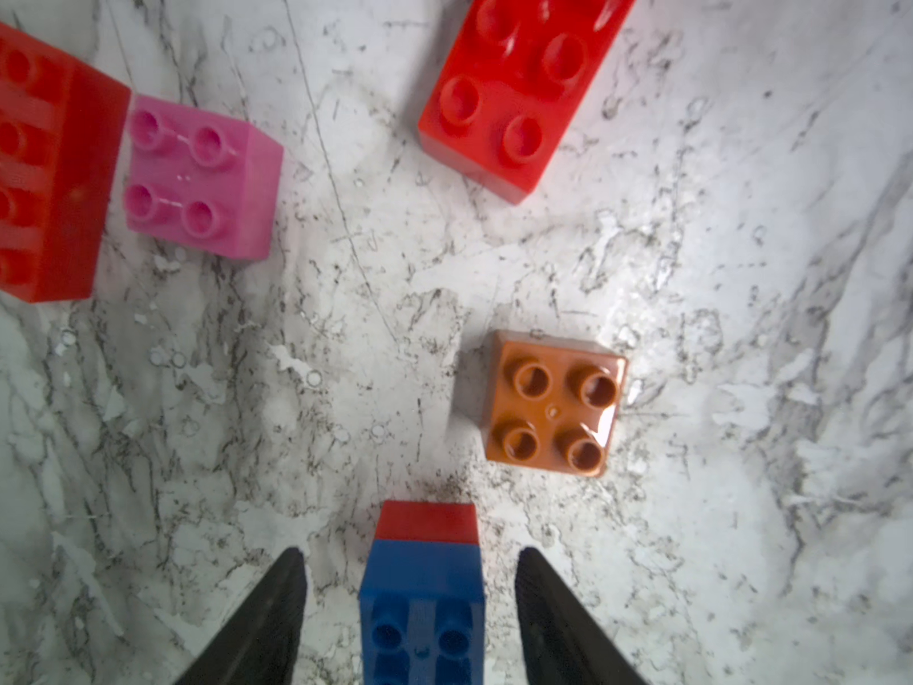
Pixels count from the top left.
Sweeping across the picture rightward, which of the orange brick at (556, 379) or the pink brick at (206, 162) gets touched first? the pink brick
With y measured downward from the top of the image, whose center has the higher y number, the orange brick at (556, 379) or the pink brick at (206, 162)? the orange brick
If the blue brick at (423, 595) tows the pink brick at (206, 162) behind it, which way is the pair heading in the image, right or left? right
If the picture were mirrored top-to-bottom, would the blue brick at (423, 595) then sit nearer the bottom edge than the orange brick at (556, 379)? no
